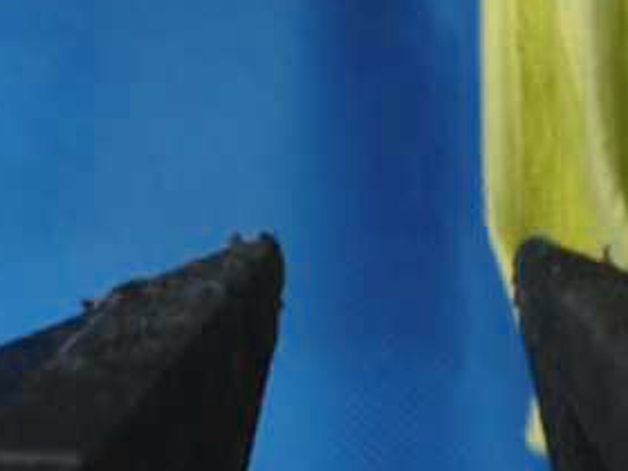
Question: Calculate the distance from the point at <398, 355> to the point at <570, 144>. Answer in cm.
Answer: Approx. 4.1 centimeters.

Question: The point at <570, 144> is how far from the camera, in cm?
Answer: Approx. 20.9 centimeters.

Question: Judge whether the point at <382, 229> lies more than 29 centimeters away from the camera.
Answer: No.

